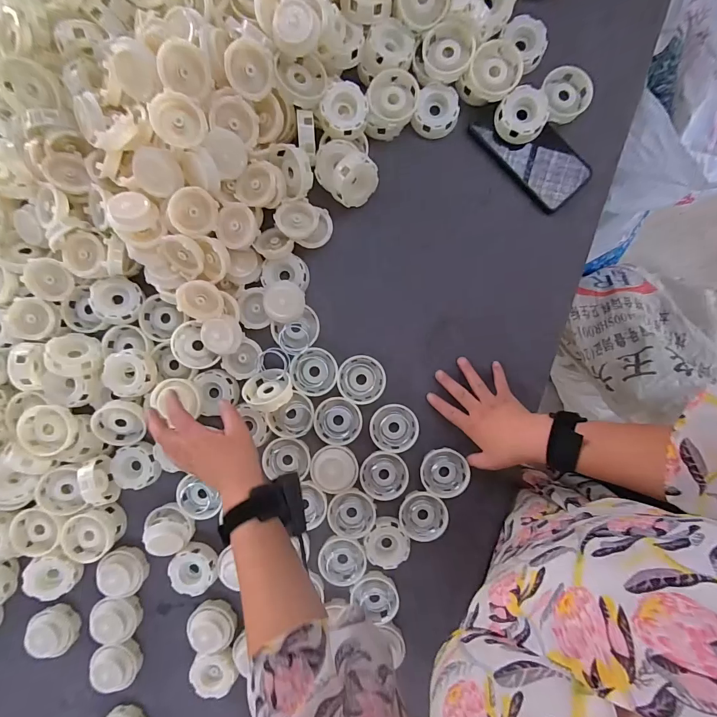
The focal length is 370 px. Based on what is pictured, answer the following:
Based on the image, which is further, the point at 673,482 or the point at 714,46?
the point at 714,46

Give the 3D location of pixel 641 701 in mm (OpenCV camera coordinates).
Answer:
(136, 164, 175)

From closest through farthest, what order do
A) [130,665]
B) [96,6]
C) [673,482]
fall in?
1. [673,482]
2. [96,6]
3. [130,665]

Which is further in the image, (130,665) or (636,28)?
(130,665)

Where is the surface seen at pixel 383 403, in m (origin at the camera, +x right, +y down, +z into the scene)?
(0.033, 0.058, 0.477)

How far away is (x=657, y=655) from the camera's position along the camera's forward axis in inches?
7.14

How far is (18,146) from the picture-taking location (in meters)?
0.419

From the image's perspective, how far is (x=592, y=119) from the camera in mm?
440

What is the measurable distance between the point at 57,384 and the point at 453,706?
529 millimetres

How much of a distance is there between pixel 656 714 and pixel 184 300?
1.624 ft

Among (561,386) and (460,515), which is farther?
(561,386)

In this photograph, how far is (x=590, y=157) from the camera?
0.439m

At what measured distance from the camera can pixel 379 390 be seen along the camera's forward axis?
47.8 cm

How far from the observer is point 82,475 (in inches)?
17.14

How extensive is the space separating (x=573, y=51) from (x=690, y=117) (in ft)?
0.688

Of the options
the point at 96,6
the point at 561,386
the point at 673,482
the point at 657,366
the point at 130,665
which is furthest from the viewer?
the point at 561,386

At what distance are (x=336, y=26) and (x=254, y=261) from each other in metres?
0.278

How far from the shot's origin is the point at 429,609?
19.76 inches

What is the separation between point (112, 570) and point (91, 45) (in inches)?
24.59

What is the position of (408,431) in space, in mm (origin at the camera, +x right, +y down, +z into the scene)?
(65, 94, 474)

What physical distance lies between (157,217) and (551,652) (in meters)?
0.526

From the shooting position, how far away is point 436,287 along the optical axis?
477mm

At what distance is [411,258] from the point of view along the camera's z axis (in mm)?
468
